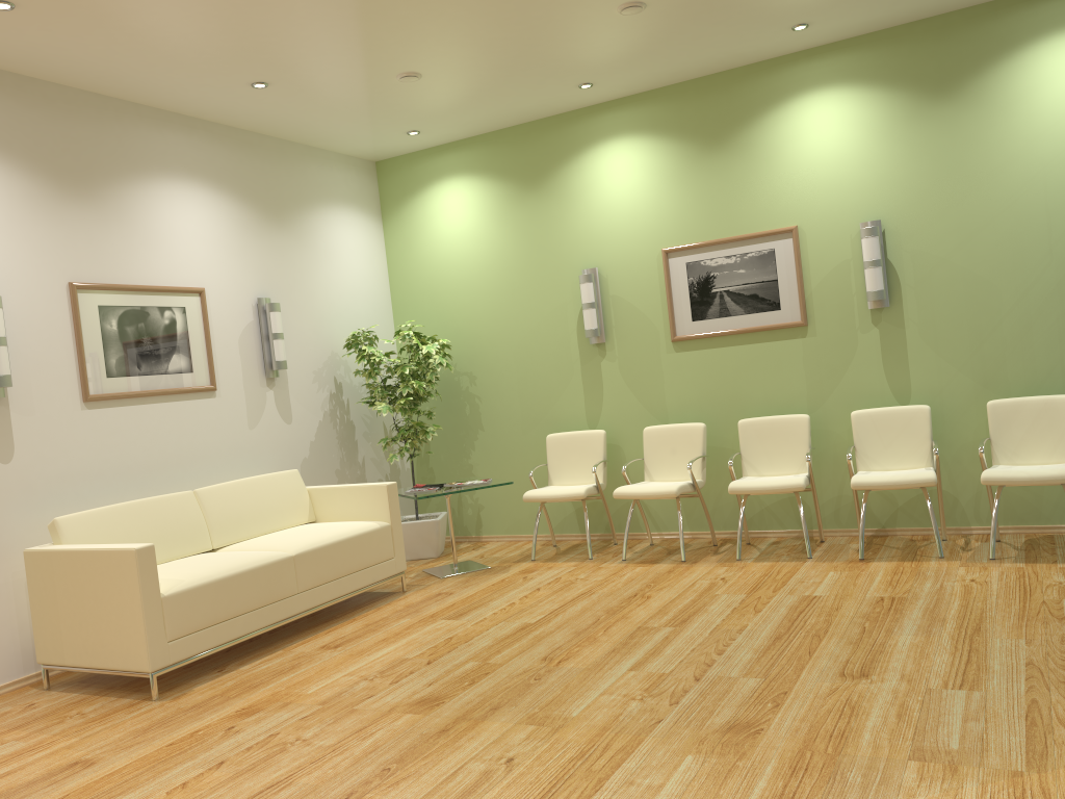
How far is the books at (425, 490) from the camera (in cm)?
666.4
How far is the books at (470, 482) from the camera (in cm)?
669.5
